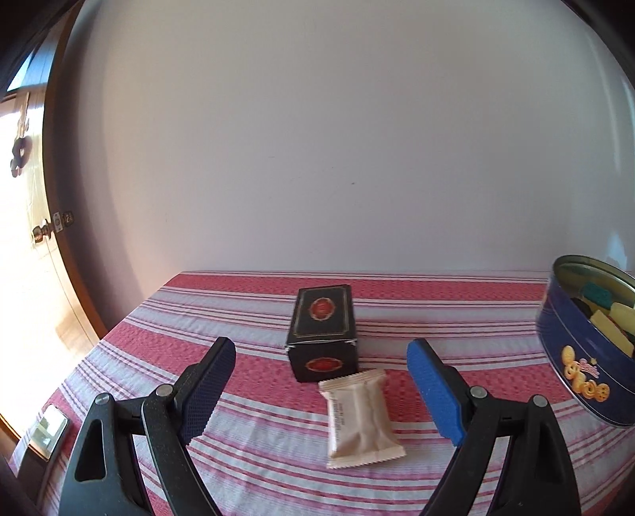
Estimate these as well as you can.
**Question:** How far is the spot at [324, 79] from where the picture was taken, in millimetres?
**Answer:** 260 millimetres

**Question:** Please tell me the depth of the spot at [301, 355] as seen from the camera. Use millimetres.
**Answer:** 181 millimetres

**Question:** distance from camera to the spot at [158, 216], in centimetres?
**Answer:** 41.7 centimetres

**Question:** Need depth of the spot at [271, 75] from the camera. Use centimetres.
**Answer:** 26.6 centimetres

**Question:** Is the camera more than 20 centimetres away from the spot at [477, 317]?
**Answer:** yes

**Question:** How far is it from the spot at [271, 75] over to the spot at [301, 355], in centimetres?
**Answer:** 36.9 centimetres

